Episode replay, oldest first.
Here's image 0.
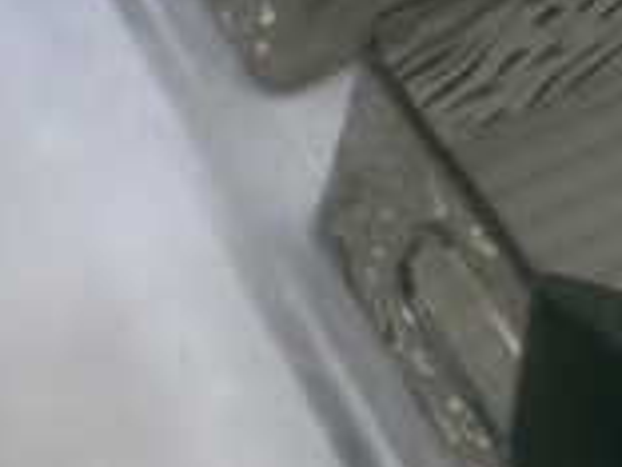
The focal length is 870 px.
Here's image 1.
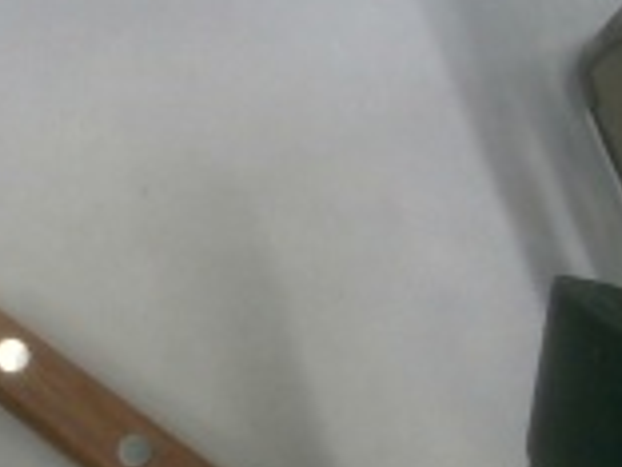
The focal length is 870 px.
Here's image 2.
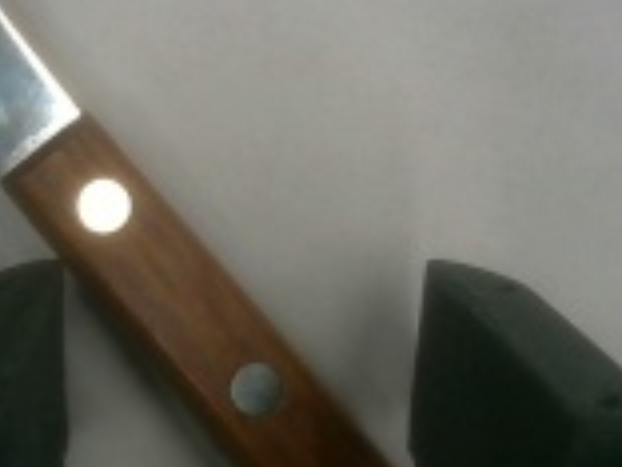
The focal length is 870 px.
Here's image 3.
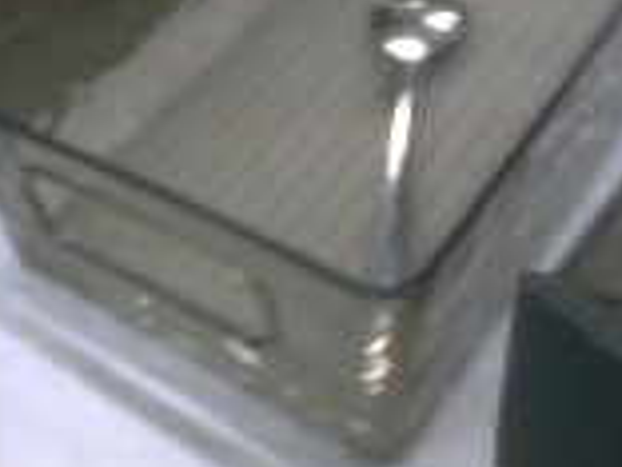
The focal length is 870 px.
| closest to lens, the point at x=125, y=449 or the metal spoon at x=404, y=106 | the point at x=125, y=449 |
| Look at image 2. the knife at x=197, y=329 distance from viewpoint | 10.0 cm |
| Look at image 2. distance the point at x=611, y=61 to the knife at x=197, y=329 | 6.6 cm |
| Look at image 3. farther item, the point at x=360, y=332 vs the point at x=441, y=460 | the point at x=441, y=460 |
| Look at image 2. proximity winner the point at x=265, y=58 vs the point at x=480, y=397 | the point at x=480, y=397 |
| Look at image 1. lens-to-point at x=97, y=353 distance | 16.0 cm |
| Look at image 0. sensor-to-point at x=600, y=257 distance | 23.7 cm |
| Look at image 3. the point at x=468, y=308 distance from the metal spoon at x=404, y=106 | 12.0 cm |
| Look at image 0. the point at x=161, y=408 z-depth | 20.4 cm |
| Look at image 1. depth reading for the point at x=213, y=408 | 16.2 cm |
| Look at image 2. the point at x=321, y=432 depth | 10.4 cm |
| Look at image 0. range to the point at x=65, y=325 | 20.9 cm |
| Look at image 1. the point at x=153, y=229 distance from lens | 16.8 cm |
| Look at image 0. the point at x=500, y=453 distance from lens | 18.3 cm |
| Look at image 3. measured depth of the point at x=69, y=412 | 24.9 cm |
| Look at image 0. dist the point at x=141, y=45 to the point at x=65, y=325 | 8.5 cm |
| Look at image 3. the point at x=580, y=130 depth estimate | 24.3 cm |
